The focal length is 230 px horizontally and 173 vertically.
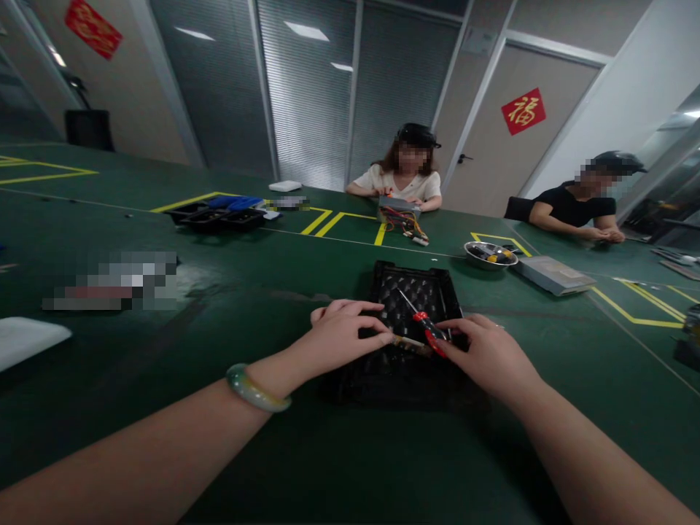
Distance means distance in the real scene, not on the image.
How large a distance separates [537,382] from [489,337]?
7.2 cm

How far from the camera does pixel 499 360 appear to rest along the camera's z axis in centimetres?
21.9

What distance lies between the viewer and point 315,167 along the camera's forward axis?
136.22 inches

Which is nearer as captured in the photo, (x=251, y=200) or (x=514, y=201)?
(x=251, y=200)

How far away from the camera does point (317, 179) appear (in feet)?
11.558

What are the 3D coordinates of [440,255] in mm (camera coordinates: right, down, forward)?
(274, -30, 651)

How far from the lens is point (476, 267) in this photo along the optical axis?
1.944 feet

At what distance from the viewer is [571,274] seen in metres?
0.509

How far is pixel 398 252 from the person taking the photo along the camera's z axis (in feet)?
2.168

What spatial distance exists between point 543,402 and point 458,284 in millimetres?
363

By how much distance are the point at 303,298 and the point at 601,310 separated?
69.7 centimetres

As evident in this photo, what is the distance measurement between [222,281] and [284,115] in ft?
11.263

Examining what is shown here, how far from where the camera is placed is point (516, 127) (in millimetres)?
2221

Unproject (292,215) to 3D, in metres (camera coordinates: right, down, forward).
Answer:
(-0.191, -0.218, 0.874)

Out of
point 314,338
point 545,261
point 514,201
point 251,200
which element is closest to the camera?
point 314,338

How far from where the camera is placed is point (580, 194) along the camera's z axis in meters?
1.047

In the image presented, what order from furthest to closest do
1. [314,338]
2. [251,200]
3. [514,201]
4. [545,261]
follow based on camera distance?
[514,201], [251,200], [545,261], [314,338]

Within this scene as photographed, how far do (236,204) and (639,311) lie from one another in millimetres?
1193

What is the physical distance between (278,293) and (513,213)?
1759 millimetres

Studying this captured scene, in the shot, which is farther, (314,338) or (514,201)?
(514,201)

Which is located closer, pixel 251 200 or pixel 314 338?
pixel 314 338

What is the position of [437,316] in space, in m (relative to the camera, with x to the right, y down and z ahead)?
(0.169, 0.141, 0.414)

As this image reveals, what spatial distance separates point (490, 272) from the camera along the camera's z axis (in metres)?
0.569
